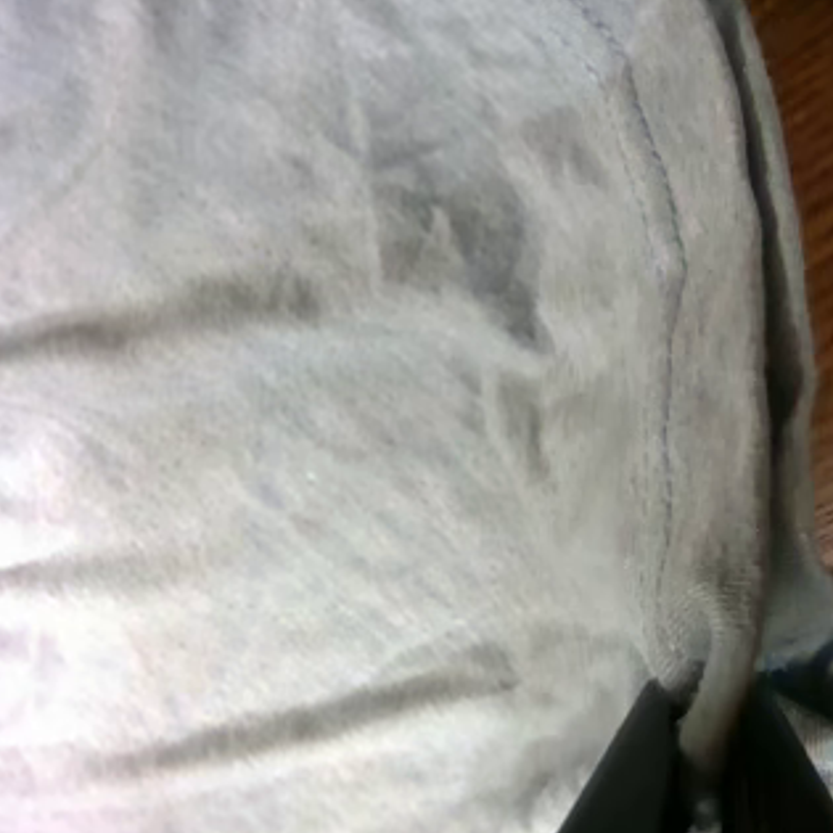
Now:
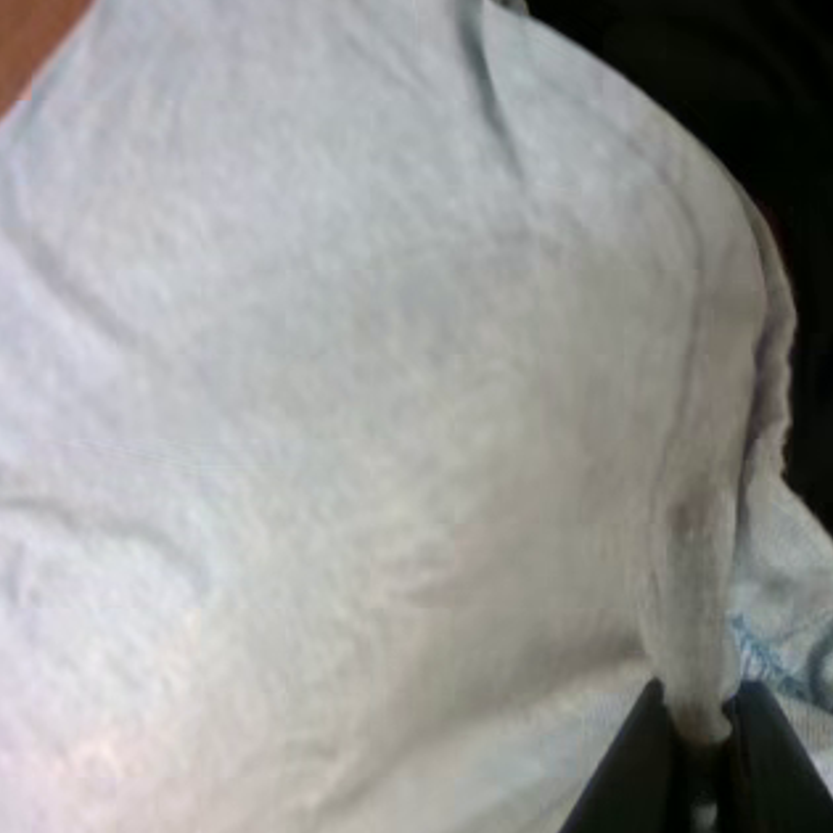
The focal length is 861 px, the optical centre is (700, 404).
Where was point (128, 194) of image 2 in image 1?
out of view
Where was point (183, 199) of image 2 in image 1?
out of view
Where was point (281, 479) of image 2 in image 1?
[186, 584]
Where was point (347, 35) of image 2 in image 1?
out of view
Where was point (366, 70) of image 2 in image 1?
out of view
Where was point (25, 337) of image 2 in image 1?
out of view
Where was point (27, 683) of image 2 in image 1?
out of view
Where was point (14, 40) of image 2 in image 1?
out of view
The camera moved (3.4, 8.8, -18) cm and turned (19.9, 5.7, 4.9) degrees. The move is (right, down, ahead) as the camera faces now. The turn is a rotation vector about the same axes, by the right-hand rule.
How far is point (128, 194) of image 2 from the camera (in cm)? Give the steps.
Match in image 1: out of view, so can't triangulate
Depth ~ 34.3 cm
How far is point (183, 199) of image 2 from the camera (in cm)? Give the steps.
Match in image 1: out of view, so can't triangulate
Depth ~ 34.0 cm
